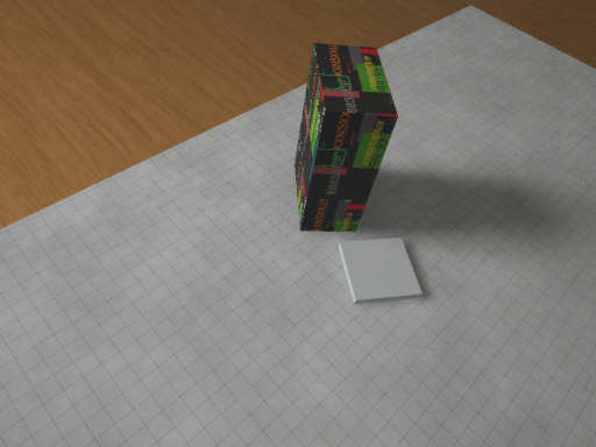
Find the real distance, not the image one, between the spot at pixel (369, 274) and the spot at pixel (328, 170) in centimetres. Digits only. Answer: 10.8
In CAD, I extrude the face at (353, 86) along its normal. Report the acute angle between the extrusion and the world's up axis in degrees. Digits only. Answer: 0
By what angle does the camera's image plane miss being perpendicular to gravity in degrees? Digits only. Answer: 39
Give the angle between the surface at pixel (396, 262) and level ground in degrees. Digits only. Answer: 0
